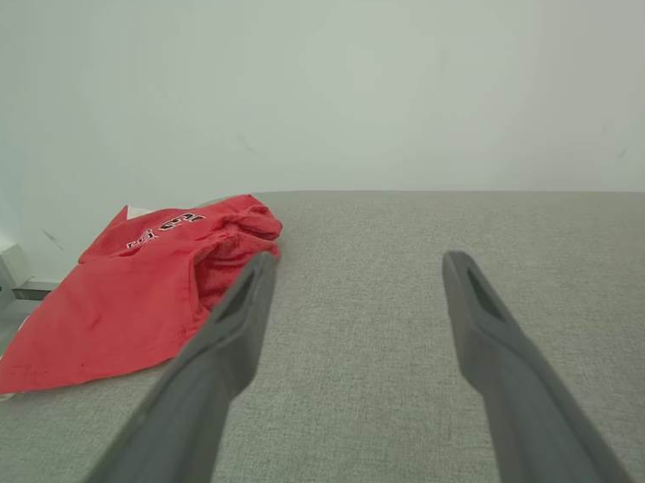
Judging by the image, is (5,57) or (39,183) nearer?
(5,57)

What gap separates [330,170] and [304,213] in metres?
0.25

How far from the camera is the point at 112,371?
0.28 meters

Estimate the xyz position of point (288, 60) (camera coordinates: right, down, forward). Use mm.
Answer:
(-50, -268, 627)

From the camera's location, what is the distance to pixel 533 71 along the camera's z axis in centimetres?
56.0

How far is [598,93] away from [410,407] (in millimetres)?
554

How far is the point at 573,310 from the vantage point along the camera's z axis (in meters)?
0.27

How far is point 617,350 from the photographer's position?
23.8 centimetres

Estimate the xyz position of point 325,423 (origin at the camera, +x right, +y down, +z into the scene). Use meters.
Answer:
(0.002, 0.102, 0.230)

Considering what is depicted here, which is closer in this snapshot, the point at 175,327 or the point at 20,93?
the point at 175,327

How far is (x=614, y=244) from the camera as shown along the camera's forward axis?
33.3 cm

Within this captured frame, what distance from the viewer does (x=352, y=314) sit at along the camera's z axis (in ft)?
0.97

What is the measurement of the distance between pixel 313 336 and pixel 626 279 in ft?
0.77

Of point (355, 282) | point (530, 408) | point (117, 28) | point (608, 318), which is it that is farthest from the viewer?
point (117, 28)

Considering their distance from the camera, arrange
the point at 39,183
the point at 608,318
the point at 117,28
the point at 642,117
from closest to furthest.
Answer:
the point at 608,318 → the point at 642,117 → the point at 117,28 → the point at 39,183

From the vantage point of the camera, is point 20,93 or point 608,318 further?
point 20,93

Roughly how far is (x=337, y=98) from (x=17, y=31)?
0.53m

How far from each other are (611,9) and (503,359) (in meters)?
0.64

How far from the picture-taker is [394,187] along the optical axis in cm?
67.9

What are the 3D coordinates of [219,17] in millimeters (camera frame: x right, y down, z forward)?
(-149, -327, 622)

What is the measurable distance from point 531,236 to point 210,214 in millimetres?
283

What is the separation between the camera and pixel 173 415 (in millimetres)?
67

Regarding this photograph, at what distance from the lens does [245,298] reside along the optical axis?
9.5 centimetres
